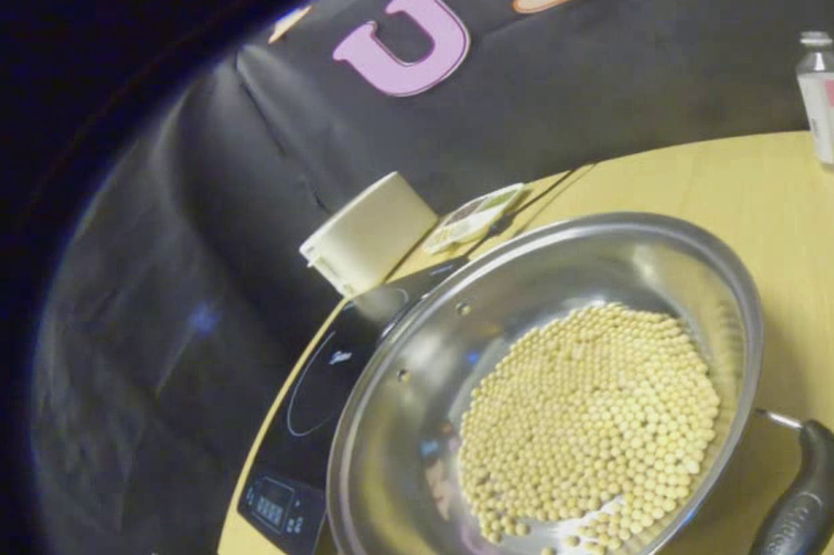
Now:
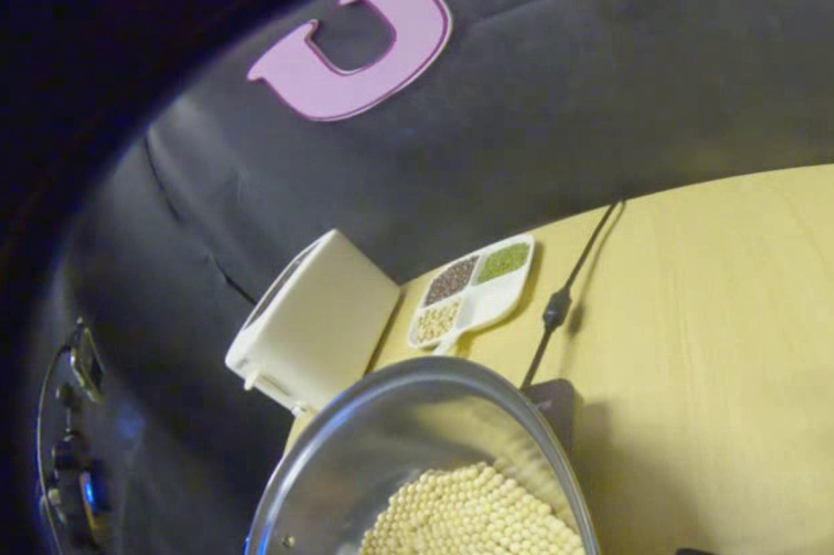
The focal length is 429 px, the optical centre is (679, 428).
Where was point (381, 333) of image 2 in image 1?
[416, 243]
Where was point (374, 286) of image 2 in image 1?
[418, 213]
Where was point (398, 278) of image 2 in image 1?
[437, 210]
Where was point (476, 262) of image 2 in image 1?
[485, 201]
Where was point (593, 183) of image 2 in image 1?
[571, 149]
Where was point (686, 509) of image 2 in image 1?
hidden
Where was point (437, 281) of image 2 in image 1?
[458, 212]
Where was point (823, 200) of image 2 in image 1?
[725, 158]
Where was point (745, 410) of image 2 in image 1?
hidden
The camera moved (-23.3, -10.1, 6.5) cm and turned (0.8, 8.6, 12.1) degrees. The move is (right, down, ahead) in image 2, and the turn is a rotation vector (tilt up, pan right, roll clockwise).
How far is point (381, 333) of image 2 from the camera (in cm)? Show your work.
Same point in image 1: (416, 243)
Lens distortion: too large to triangulate
Depth by eye ≈ 41.9 cm
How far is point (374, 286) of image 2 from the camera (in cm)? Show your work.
Same point in image 1: (418, 213)
Lens distortion: too large to triangulate
Depth by eye ≈ 40.8 cm
